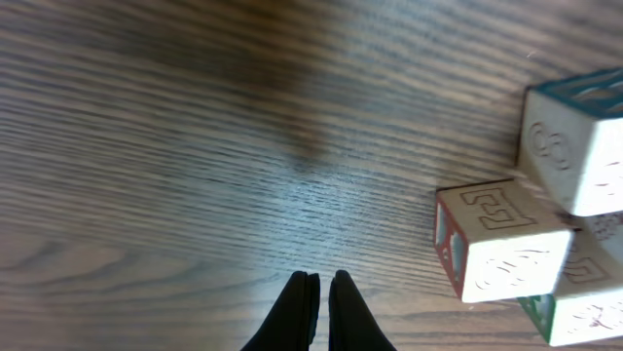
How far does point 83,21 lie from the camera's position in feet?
0.293

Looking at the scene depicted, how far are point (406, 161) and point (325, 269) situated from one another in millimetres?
62

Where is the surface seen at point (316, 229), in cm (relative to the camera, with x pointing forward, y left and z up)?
(13.0, -0.2, -2.2)

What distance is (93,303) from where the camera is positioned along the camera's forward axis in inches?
6.00

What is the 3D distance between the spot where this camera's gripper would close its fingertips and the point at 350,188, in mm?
41

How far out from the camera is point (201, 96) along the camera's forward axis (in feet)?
0.331

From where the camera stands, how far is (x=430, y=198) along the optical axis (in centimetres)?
12.3

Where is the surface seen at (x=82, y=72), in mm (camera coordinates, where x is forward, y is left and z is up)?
(96, 71, 32)

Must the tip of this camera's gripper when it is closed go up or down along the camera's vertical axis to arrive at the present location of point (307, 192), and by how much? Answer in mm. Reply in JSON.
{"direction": "up", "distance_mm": 27}

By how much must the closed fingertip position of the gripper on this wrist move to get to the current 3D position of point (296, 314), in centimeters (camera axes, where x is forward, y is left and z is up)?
(-2.8, 0.3, 0.4)

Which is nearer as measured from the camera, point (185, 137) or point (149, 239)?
point (185, 137)

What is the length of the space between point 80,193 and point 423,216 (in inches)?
5.28

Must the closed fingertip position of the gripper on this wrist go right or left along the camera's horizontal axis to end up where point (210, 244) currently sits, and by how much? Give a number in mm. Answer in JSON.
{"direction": "left", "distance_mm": 42}

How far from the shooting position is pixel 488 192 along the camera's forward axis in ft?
0.375

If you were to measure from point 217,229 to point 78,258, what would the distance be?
0.215 feet

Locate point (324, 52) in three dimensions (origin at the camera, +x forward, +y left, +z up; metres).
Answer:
(0.095, -0.003, 0.037)

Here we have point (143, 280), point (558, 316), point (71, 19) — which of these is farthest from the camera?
point (143, 280)

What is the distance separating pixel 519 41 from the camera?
94 millimetres

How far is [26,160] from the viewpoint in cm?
11.1

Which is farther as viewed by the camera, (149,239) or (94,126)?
(149,239)

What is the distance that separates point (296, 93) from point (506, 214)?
0.260 ft

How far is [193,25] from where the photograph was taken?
0.090 m

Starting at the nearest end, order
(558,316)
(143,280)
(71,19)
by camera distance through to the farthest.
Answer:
(71,19) < (558,316) < (143,280)

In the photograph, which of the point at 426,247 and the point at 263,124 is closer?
the point at 263,124

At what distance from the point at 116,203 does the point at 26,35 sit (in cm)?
6.0

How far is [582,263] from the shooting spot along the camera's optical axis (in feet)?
0.390
